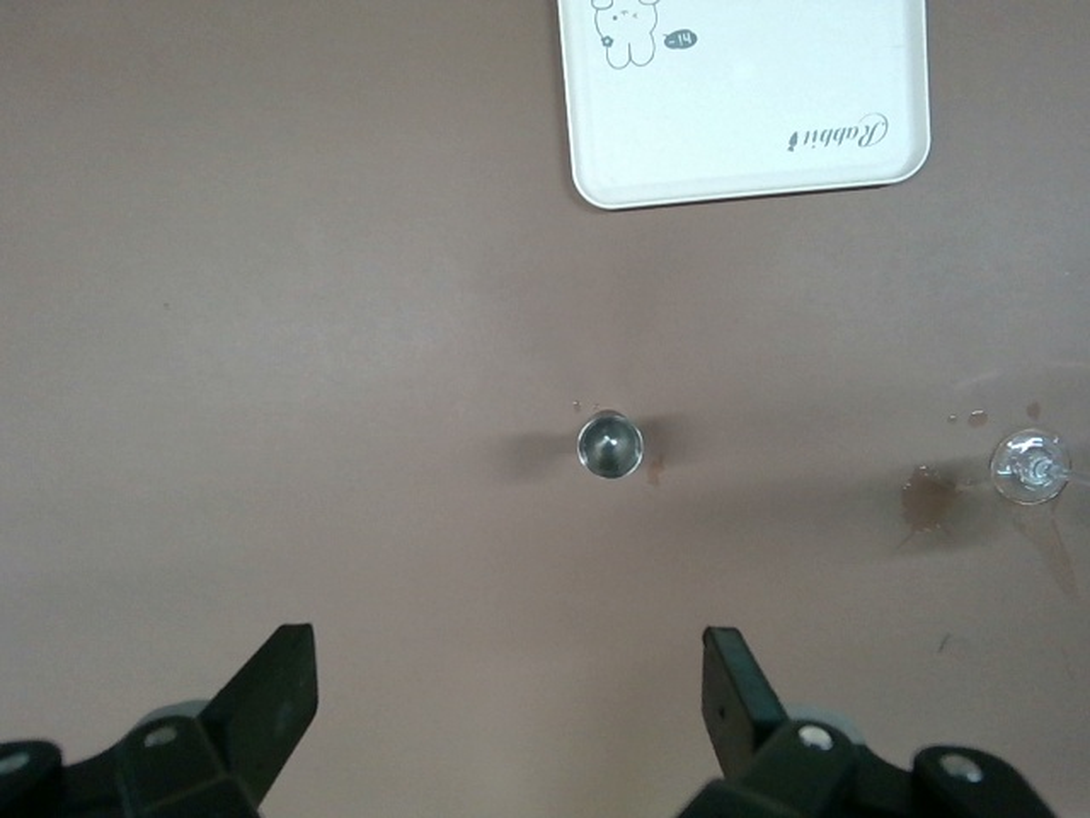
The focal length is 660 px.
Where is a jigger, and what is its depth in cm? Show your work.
Pixel: (607, 445)
Endpoints: (610, 411), (610, 479)
Size in the image = 479 - 411 = 68 px
Real size ≈ 5.2 cm
Depth = focal length · real size / size in the image = 660 · 5.2 / 68 = 50.5 cm
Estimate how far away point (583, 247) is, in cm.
58.6
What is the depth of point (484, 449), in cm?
60.4
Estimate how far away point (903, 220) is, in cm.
57.7
